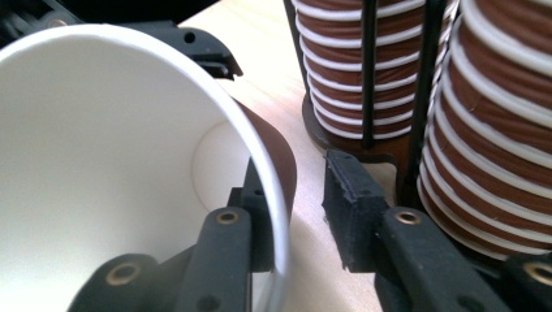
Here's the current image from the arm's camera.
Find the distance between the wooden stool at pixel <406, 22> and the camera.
The camera can't see the wooden stool from here.
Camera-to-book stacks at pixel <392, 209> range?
This photo doesn't show any book stacks.
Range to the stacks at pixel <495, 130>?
The stacks at pixel <495, 130> are at a depth of 9.1cm.
